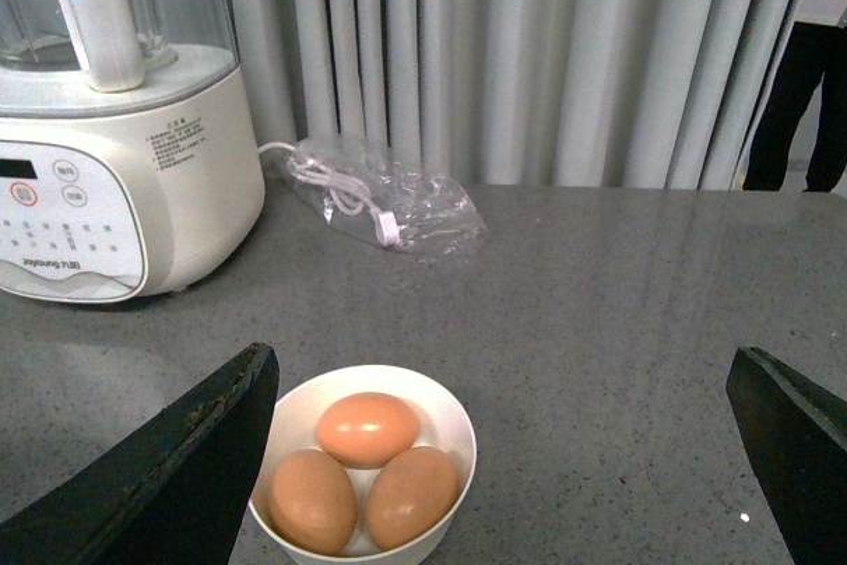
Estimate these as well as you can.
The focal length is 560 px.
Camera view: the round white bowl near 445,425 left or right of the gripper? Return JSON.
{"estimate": "left"}
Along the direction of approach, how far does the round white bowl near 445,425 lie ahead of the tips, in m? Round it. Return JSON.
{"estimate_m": 0.15}
